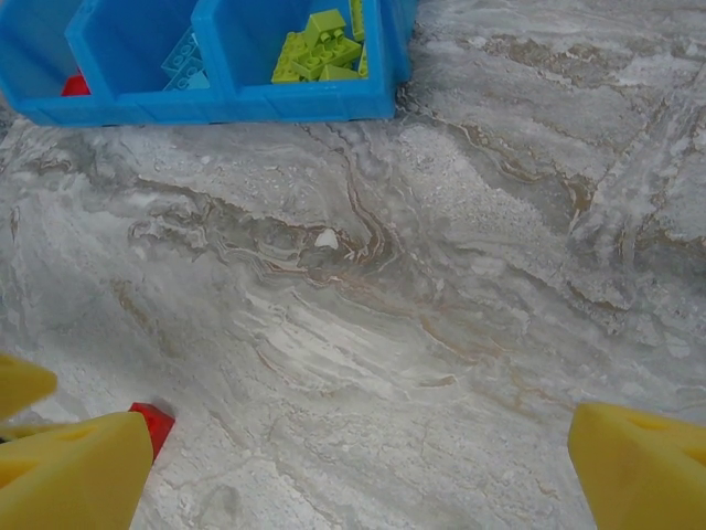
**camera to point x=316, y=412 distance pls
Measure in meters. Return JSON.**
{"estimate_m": 0.316}

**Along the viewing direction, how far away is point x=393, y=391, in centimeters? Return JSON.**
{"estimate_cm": 30.5}

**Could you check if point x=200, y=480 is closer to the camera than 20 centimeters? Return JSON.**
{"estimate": false}

